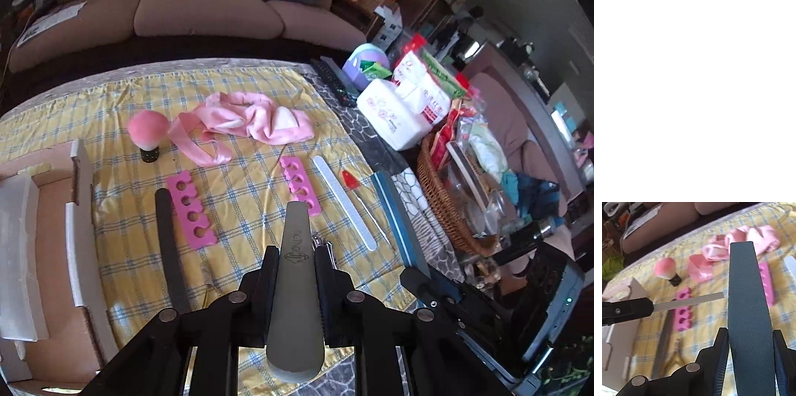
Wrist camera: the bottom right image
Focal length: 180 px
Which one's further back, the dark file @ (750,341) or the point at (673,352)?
point at (673,352)
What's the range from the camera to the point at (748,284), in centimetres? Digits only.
13.3
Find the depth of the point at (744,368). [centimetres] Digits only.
10.1
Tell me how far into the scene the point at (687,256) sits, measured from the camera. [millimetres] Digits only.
479
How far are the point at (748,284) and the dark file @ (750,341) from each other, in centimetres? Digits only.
4.6
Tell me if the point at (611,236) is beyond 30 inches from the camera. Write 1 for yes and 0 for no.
1
